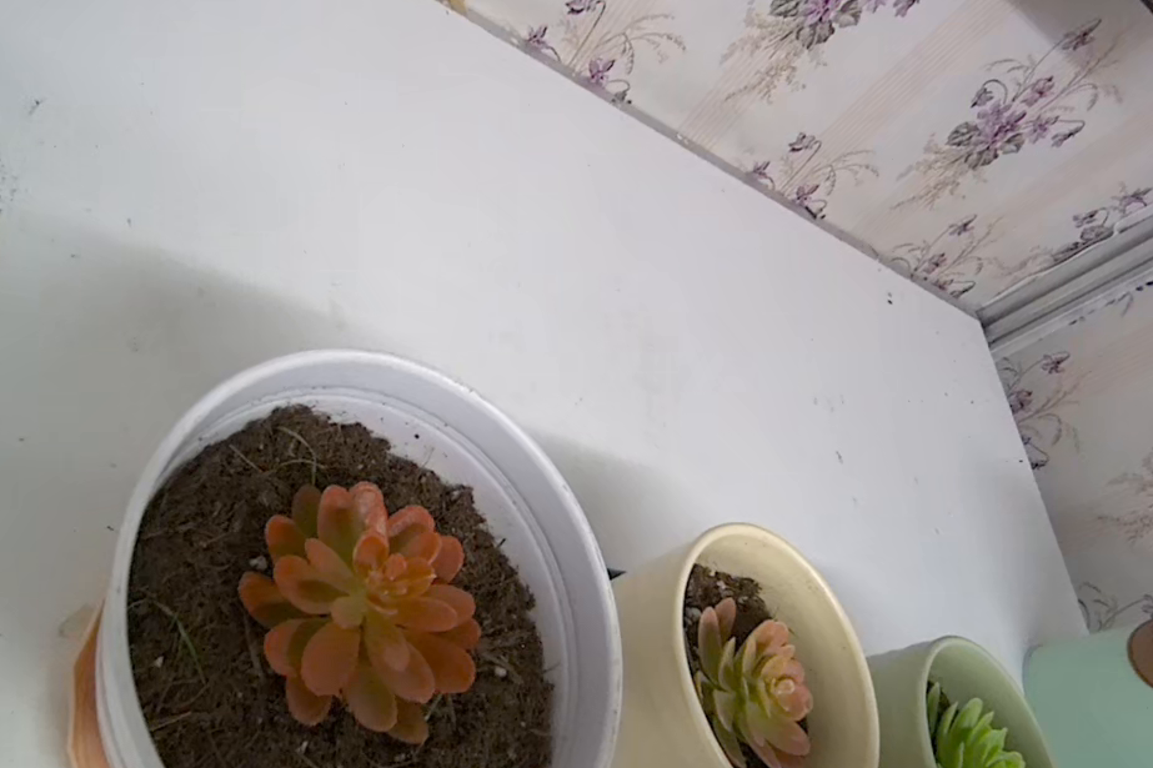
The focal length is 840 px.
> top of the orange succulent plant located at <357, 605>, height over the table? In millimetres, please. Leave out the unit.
118
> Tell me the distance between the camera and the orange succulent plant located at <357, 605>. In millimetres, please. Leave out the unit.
199
